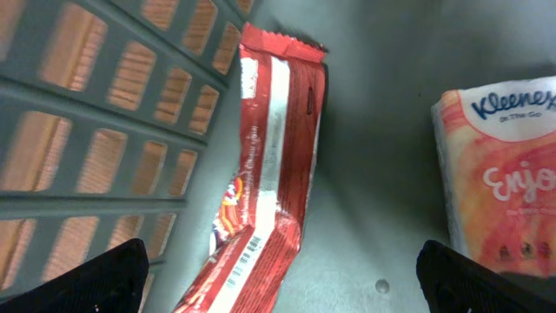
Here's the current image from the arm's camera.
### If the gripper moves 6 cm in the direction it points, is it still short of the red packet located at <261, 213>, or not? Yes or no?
No

